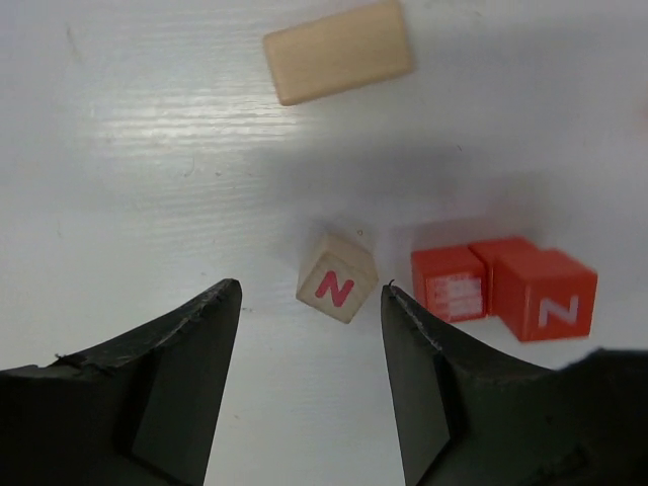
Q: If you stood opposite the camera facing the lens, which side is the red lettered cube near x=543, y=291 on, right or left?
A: Left.
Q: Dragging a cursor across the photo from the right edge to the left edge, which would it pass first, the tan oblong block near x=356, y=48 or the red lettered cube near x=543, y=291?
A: The red lettered cube.
